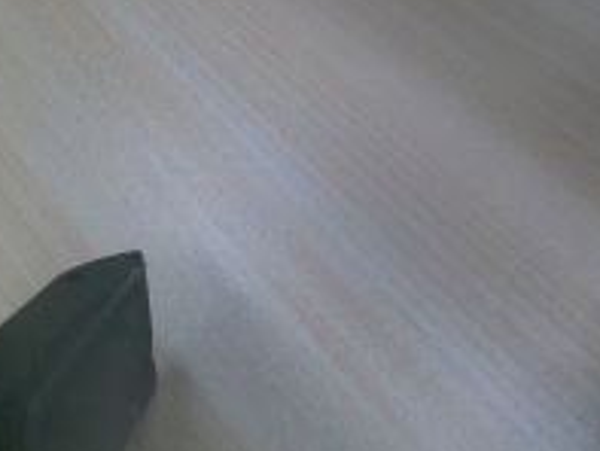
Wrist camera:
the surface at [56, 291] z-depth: 3.2 inches
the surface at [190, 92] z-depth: 5.3 inches
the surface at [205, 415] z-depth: 4.0 inches
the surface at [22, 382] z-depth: 2.5 inches
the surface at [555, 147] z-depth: 4.7 inches
